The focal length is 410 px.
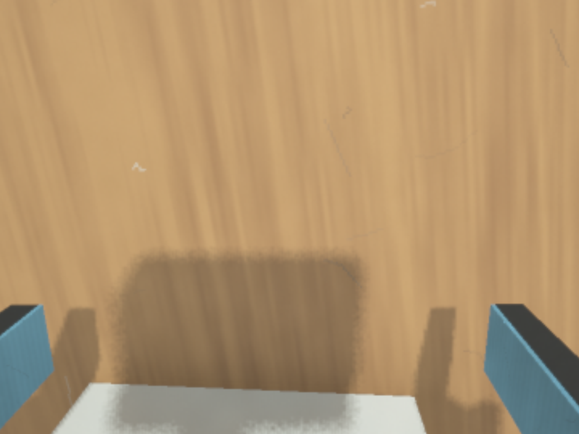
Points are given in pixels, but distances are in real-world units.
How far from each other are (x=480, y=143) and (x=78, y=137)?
105 millimetres

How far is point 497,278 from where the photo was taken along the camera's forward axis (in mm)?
115

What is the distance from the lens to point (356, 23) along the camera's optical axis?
9.7 centimetres

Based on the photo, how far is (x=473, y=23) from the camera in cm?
9.5

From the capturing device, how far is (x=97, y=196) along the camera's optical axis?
114mm

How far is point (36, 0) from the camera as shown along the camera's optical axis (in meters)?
0.10

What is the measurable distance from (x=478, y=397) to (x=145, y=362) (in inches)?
3.96

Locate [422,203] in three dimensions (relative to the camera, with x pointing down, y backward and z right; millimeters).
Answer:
(-4, -109, 36)

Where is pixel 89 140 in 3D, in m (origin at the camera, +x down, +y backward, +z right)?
(-0.020, -0.110, -0.052)

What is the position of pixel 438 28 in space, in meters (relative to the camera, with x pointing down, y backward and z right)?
(-0.047, -0.096, 0.037)

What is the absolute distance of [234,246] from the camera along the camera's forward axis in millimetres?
116

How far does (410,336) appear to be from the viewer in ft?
0.40

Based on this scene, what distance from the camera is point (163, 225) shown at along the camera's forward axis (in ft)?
0.38

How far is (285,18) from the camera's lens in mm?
97
